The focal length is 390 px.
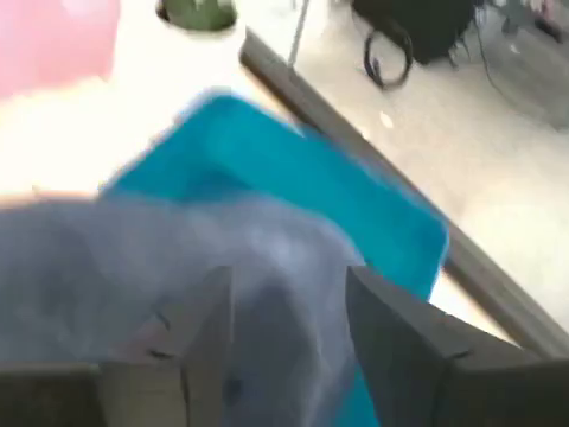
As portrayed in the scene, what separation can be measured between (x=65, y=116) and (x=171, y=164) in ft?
0.364

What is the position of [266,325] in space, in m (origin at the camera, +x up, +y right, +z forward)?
(-0.044, -0.008, 0.153)

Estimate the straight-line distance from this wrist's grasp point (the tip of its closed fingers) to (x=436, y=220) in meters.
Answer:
0.177

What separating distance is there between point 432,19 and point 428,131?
59.6cm

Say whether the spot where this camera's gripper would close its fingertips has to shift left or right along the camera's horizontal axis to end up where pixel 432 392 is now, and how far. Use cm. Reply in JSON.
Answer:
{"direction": "right", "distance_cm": 2.3}

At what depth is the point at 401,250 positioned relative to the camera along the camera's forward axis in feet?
0.891

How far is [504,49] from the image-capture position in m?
2.432

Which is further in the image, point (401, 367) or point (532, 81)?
point (532, 81)

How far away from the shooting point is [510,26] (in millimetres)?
2364

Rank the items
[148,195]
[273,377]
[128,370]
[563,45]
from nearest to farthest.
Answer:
[128,370] → [273,377] → [148,195] → [563,45]

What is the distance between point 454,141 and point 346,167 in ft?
5.857

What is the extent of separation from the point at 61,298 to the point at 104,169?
167mm

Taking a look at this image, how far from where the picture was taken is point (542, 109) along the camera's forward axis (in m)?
2.248

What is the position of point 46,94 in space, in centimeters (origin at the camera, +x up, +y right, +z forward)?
(9.7, -19.4, 30.1)

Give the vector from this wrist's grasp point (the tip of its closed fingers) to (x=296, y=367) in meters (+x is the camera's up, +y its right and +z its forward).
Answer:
(-0.042, 0.002, 0.044)

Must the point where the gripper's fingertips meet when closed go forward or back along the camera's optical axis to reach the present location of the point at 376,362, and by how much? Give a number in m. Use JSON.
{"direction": "back", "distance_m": 0.021}

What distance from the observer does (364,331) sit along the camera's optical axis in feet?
0.310

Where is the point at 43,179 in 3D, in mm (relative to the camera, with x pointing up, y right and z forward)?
(24, -170, 260)

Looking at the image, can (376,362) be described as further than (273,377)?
No

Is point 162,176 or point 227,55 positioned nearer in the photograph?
point 162,176

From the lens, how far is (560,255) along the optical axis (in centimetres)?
167.7

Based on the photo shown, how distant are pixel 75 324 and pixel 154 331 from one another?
0.092 metres

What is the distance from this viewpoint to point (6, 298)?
0.421 feet

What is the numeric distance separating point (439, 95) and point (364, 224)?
1.987 metres

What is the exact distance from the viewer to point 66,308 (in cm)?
13.5

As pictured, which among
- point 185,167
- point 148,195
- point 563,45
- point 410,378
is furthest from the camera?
point 563,45

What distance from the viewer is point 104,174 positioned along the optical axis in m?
0.277
